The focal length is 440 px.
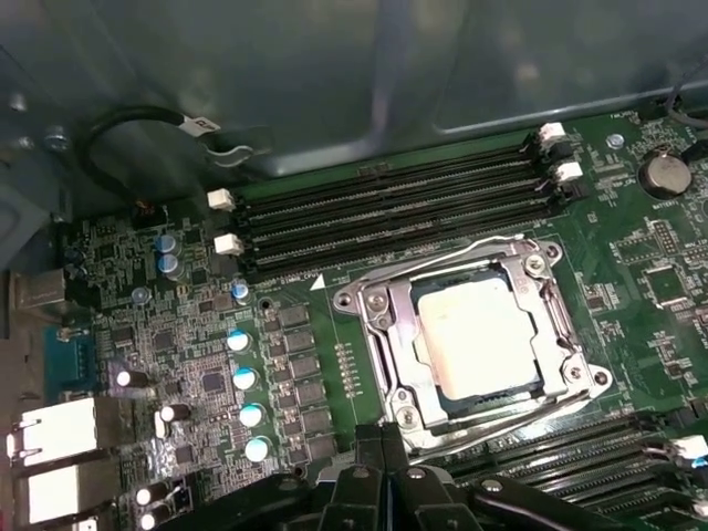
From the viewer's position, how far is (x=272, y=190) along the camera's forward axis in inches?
7.80

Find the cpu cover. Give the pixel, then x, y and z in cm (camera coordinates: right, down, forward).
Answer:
(386, 333), at (1.4, 2.5, 17.6)

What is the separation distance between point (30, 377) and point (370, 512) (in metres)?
0.133

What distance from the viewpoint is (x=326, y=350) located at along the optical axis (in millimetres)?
178

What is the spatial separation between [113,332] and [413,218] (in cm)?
13.4

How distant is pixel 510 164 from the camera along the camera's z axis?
204mm

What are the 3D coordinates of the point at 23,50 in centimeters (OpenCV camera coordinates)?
(-8.7, -5.8, 11.5)

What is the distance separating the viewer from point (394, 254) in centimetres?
19.0

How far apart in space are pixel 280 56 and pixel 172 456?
0.485 ft

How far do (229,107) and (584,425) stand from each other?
181 millimetres

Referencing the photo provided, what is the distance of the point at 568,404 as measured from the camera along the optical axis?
0.565 feet

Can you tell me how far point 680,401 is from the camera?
176 mm

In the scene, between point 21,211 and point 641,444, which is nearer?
point 21,211

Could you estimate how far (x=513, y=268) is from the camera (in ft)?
0.604

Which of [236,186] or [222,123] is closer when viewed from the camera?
[222,123]

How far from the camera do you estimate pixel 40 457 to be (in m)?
0.136

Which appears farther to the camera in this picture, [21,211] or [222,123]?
[222,123]

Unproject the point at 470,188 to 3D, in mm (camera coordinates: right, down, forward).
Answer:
(54, -37, 198)
